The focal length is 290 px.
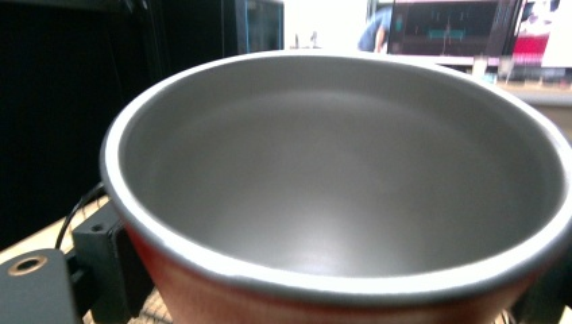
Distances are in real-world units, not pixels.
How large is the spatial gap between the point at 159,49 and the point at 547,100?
172.7 cm

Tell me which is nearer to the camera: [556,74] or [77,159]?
[77,159]

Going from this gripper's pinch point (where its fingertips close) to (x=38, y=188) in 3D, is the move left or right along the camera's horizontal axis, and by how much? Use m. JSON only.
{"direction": "left", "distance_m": 0.911}

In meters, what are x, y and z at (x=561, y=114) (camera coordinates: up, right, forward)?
(0.208, 1.206, 1.271)

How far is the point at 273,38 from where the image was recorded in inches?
70.35

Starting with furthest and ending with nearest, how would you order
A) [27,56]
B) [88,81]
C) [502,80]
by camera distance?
[502,80] → [88,81] → [27,56]

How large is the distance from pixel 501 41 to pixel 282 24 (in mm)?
1239

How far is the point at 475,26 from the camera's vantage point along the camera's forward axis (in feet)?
5.163

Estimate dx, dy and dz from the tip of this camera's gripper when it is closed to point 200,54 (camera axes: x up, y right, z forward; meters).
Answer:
(0.503, -0.403, 1.244)

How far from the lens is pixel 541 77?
4.648 ft

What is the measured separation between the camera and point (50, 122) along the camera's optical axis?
1062 millimetres

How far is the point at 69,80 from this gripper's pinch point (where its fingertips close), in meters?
1.320

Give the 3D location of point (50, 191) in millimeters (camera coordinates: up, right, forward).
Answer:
(-111, -890, 1103)

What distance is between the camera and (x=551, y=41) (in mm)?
1469

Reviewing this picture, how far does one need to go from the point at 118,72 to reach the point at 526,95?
1777 millimetres

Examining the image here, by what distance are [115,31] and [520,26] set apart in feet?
6.446

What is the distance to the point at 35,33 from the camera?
3.194ft

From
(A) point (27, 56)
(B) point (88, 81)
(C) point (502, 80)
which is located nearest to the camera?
(A) point (27, 56)

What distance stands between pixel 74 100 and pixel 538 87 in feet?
6.416

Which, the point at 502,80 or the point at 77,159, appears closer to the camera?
the point at 77,159

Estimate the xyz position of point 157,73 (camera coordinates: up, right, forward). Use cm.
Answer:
(42.1, -61.2, 139.5)

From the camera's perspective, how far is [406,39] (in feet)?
5.546

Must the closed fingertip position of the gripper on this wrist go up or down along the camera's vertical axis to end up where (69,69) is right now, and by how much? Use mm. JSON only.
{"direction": "up", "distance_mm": 352}

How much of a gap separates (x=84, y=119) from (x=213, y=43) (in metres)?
0.622

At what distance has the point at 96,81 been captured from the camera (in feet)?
3.916

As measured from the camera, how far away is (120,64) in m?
1.280
